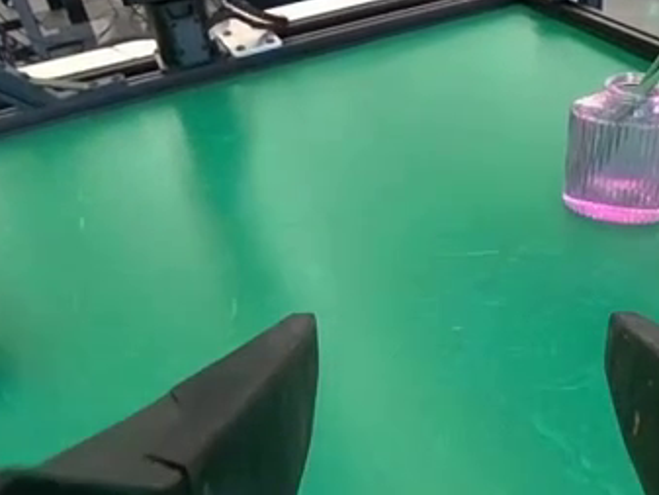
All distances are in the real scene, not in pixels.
The straight-line distance between pixel [286, 100] and pixel [525, 259] is 30.2 cm.
In this image, pixel [286, 100] is behind pixel [511, 224] by roughly 19.4 cm.
Looking through the camera, pixel [525, 259] is about 35.9 cm away.
From the lens, pixel [270, 206] is about 44.4 cm away.
